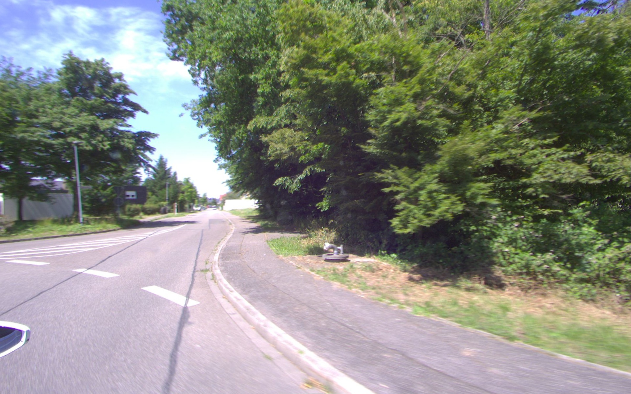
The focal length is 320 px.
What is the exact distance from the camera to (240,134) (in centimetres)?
1933

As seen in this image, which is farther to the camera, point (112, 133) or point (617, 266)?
point (112, 133)

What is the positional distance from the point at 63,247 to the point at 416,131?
12258 mm

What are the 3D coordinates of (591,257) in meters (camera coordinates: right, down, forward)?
(5.29, 1.00, 6.20)

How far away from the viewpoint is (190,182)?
200 feet

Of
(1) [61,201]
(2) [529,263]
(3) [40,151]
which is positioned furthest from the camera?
(1) [61,201]

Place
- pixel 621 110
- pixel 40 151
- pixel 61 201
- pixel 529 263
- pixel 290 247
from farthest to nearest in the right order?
pixel 61 201 → pixel 40 151 → pixel 290 247 → pixel 621 110 → pixel 529 263

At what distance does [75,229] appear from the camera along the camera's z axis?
17.7 meters

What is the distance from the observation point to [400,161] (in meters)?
6.64

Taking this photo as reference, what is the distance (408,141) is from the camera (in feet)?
23.9

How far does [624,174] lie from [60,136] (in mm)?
28757

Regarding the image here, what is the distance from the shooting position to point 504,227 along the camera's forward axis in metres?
6.89

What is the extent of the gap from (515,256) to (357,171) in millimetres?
4078

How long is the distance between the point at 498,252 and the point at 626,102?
4540 millimetres

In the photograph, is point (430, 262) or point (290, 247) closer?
point (430, 262)

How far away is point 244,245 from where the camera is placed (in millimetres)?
10989

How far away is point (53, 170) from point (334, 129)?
25511mm

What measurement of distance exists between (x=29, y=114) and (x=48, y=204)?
13017 millimetres

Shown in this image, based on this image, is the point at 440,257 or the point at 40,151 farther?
the point at 40,151

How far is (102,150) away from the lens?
23383 mm

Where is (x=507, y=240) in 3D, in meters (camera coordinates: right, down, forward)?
(3.85, 0.72, 6.48)

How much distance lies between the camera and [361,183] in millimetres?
8688

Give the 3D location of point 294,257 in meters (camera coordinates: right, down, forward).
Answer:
(-0.55, 1.36, 8.33)
